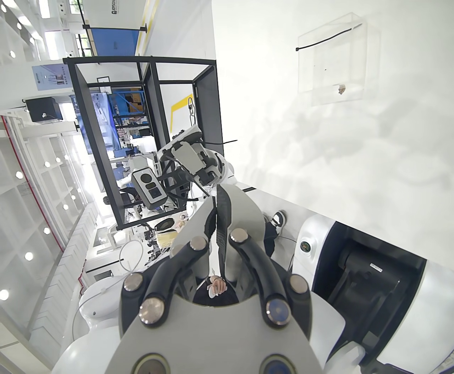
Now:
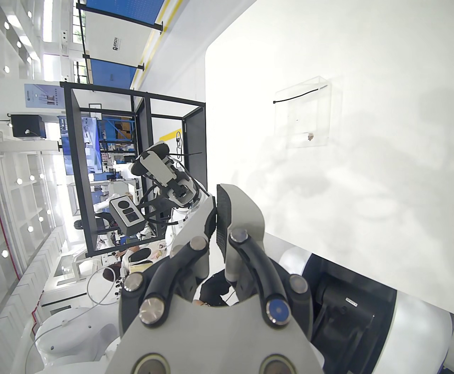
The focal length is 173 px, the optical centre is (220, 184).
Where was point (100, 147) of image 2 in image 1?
[114, 123]
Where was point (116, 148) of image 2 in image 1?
[130, 123]
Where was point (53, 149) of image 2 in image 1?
[71, 130]
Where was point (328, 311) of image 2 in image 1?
[351, 276]
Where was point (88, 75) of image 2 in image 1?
[91, 47]
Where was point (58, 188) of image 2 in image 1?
[83, 167]
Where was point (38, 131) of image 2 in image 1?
[54, 113]
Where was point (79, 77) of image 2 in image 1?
[83, 51]
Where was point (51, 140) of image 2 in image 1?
[68, 121]
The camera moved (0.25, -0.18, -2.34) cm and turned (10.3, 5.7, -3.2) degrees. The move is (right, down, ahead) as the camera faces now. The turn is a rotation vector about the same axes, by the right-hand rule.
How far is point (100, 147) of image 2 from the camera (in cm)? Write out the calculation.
Match in image 1: (114, 123)
Lens distortion: small
Corrected for the turn = (114, 123) rotated by (-10.3, -5.7, 3.2) degrees = (98, 147)
Disparity in x = 98 − 100 = -2 px, too small to triangulate
Depth by eye ≈ 361.3 cm
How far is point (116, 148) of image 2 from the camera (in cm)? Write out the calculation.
Match in image 1: (130, 123)
Lens distortion: small
Corrected for the turn = (130, 123) rotated by (-10.3, -5.7, 3.2) degrees = (115, 148)
Disparity in x = 115 − 116 = -1 px, too small to triangulate
Depth by eye ≈ 373.9 cm
